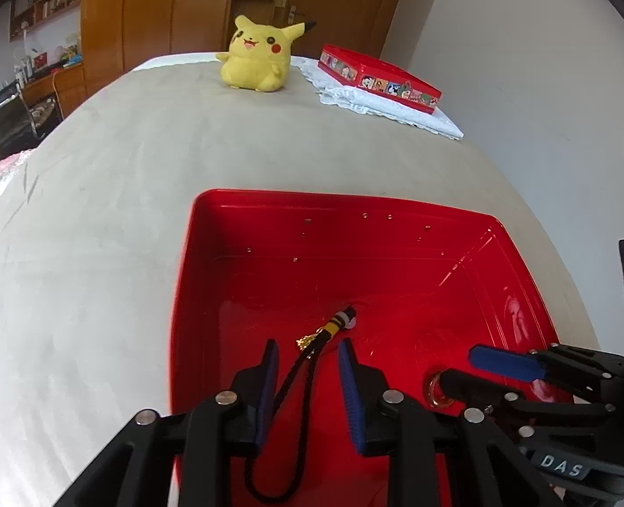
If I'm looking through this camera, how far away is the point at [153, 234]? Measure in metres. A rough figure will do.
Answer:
0.20 metres.
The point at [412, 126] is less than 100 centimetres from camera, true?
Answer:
Yes.
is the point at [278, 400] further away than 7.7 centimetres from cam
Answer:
Yes.
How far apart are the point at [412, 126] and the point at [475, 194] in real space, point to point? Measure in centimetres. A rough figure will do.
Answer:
22 centimetres.
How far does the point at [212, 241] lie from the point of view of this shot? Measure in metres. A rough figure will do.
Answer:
0.18 metres.
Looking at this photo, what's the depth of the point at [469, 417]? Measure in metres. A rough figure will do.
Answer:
0.06 metres.
